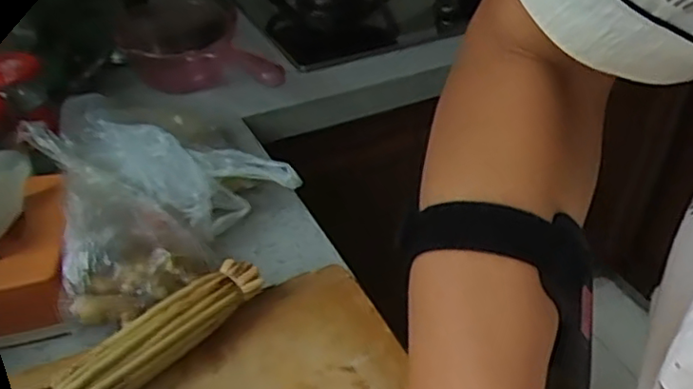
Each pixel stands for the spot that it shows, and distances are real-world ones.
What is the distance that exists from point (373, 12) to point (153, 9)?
0.393m

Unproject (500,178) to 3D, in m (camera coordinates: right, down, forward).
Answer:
(0.060, -0.006, 0.253)

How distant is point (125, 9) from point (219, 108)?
27.2 centimetres

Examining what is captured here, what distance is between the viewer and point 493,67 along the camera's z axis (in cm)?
26.0

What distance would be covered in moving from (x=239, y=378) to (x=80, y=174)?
25.9cm

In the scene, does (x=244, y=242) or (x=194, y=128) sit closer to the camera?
(x=244, y=242)

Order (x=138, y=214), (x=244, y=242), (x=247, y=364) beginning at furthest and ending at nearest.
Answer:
(x=244, y=242), (x=138, y=214), (x=247, y=364)

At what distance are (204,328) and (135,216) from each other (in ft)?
0.470

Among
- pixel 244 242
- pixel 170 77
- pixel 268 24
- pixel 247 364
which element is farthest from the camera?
pixel 268 24

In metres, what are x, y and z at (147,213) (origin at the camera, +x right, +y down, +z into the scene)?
(-0.189, 0.018, 0.619)

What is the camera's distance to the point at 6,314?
1.801ft

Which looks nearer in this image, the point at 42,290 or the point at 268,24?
the point at 42,290

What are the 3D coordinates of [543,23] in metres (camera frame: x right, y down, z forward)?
(0.072, -0.063, 0.239)

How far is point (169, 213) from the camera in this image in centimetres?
62.9

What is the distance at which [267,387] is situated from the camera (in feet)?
1.675

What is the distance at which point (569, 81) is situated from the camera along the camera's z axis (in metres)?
0.270

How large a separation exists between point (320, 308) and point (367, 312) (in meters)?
0.041

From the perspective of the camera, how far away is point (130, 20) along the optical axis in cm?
103.9

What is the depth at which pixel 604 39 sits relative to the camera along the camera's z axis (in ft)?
0.747

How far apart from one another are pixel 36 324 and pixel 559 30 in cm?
50.8

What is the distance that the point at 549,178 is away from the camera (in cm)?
25.4

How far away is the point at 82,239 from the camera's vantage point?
0.561 m

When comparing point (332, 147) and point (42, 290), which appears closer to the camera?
point (42, 290)
